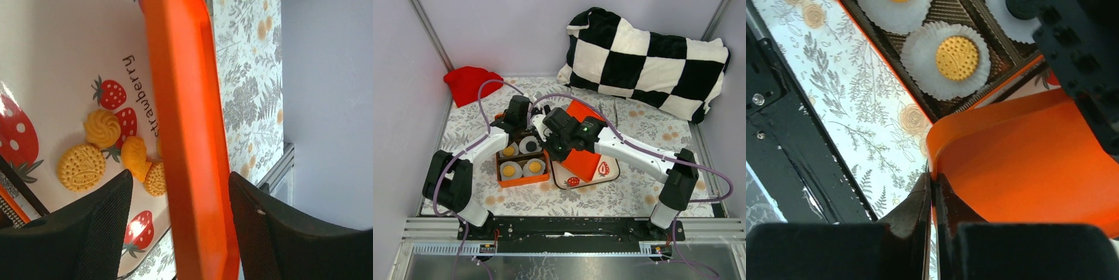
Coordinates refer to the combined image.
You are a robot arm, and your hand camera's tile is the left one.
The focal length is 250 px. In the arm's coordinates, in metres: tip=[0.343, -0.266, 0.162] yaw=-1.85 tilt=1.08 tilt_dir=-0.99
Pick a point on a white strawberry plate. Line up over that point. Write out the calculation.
White strawberry plate: pixel (42, 70)
Spot straight below the gripper: (67, 148)
Offset right in the picture ≈ -0.017 m
Offset up in the picture ≈ 0.071 m
Picture right, in the arm's axes = (cos(yaw), sin(yaw)) = (cos(-1.85), sin(-1.85)) = (-0.276, -0.961)
Picture up, in the arm's axes = (-sin(yaw), cos(yaw)) = (0.961, -0.276)
Move = offset right × picture right + offset up × picture up = -0.017 × (-0.276, -0.961) + 0.071 × (0.961, -0.276) = (0.073, -0.003) m
Target = tip + move = (0.343, -0.266) + (0.073, -0.003) = (0.416, -0.269) m
Length of the move = √(0.073² + (-0.003)²) = 0.073 m
Lined up before moving (within 0.02 m)? 0.073 ≥ 0.02, so no
